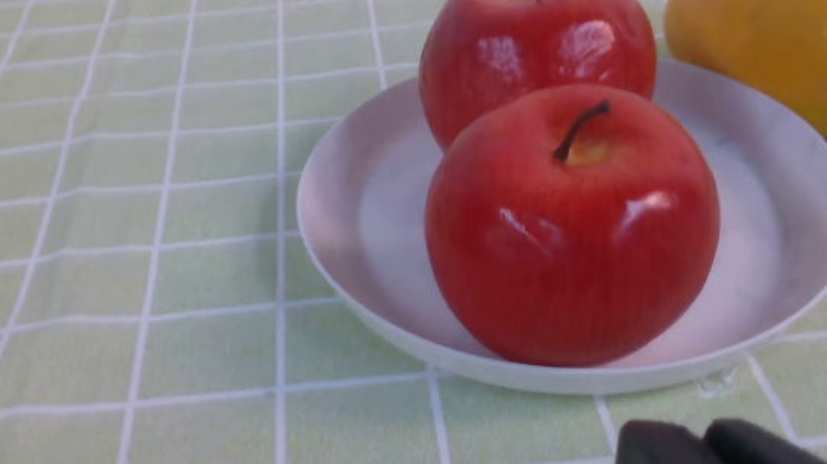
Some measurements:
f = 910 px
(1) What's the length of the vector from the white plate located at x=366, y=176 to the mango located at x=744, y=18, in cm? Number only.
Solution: 15.1
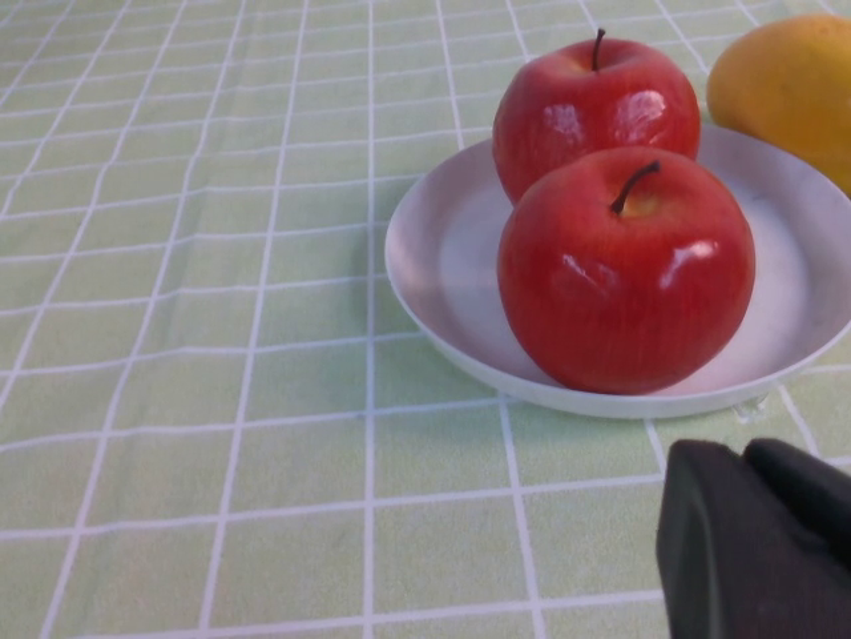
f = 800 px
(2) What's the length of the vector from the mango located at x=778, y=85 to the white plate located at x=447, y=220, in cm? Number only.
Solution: 15.0
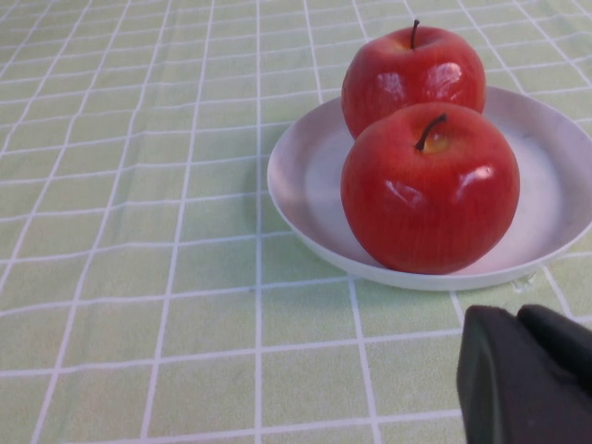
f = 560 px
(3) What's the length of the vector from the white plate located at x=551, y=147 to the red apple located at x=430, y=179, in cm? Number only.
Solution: 14.3
